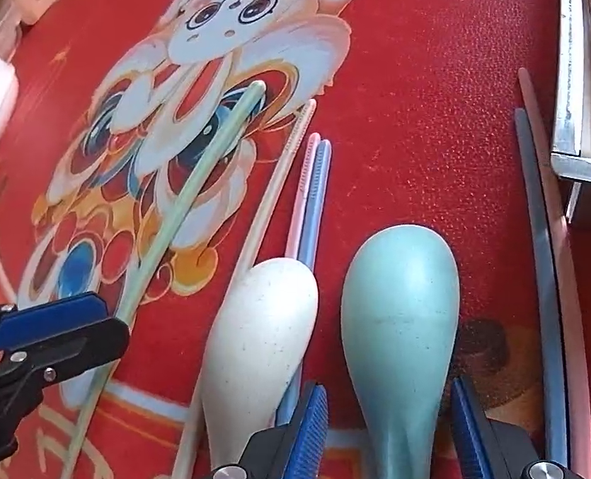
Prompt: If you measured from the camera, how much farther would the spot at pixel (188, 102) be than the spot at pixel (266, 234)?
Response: Approximately 6.5 cm.

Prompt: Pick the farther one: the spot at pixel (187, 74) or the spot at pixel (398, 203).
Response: The spot at pixel (187, 74) is more distant.

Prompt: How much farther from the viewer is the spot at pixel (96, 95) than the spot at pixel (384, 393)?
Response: Around 19.5 cm, I think.

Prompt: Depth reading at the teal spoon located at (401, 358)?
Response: I'd say 11.0 cm.

